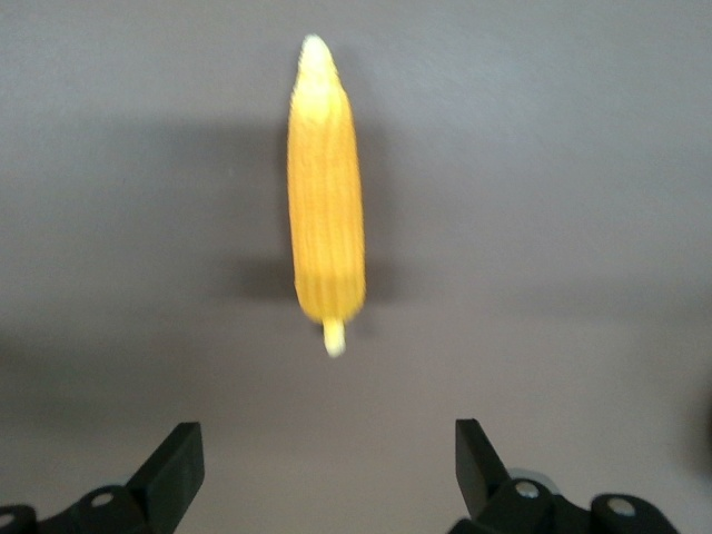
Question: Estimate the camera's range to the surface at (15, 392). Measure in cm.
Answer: 38 cm

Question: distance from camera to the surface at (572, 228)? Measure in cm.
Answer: 31 cm

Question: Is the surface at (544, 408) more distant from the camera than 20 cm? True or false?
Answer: true

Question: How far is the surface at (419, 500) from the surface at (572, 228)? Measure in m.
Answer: 0.28 m

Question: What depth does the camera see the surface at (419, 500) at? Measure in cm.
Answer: 40 cm

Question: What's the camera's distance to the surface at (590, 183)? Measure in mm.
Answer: 300 mm

